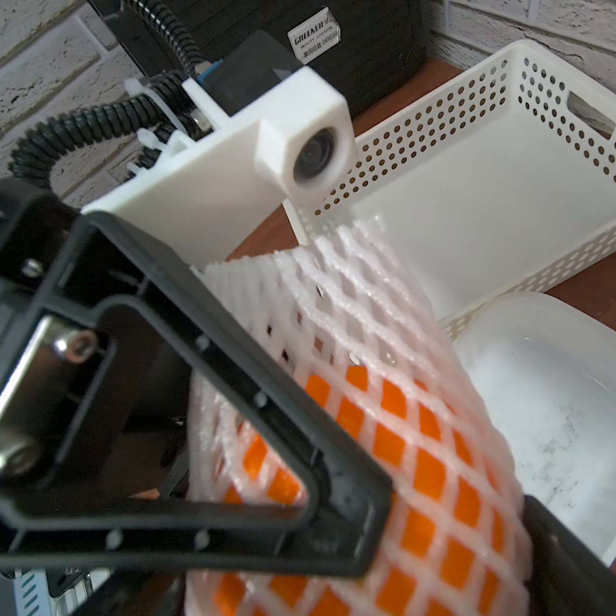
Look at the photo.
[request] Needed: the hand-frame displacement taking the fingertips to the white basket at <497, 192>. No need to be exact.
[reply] The move is 16 centimetres right, 2 centimetres up and 39 centimetres forward.
